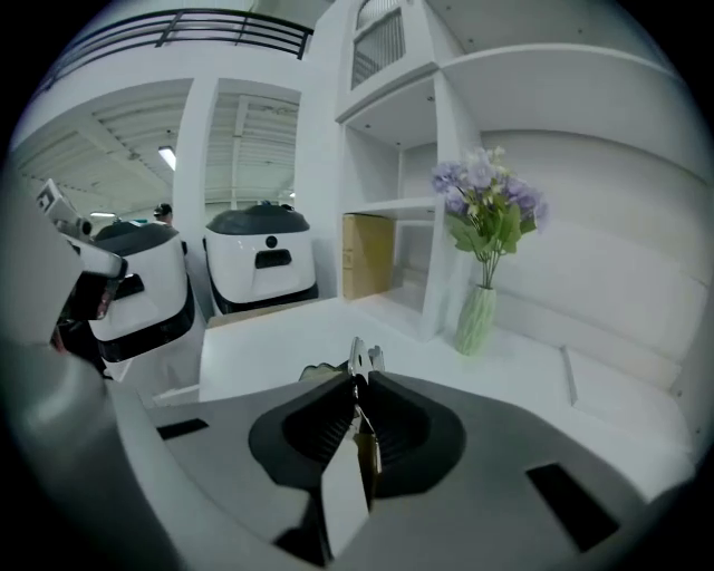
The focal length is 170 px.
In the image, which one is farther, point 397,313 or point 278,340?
point 397,313

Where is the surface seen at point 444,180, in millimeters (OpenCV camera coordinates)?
(102, -131, 168)

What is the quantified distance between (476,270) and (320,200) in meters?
0.980

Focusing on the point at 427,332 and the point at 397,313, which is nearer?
the point at 427,332

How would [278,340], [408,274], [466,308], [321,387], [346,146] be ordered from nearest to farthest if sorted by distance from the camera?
[321,387] → [466,308] → [278,340] → [346,146] → [408,274]

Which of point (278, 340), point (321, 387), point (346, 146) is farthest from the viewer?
point (346, 146)

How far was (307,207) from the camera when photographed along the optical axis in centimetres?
117.0

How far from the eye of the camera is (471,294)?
0.256m

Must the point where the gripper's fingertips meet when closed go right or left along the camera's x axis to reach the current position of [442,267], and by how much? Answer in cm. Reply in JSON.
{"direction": "right", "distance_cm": 14.9}

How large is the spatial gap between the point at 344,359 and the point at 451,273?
25.4cm

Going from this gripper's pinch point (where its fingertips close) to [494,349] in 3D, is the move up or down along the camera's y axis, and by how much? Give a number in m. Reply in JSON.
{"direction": "down", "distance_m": 0.074}

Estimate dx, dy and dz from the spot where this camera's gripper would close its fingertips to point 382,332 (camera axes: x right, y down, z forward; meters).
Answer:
(0.054, 0.040, 0.237)

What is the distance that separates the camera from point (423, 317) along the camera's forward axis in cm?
30.5

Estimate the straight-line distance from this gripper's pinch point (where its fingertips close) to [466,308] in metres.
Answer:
0.250

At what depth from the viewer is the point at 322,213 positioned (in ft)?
3.311

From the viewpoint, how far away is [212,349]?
24.9cm

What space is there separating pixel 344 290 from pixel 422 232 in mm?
316

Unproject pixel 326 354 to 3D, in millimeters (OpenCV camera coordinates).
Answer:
(-58, 114, 278)

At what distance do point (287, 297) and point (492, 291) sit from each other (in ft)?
2.723

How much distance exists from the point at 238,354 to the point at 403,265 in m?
0.552

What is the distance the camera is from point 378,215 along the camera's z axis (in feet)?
1.434

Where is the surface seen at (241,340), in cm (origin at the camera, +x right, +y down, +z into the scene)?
(-23.6, 10.4, 28.8)

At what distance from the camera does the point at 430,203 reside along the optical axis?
0.802 ft

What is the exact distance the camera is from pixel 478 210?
15.9cm

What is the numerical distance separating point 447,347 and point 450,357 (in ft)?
0.101

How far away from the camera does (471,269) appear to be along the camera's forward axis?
0.414 m
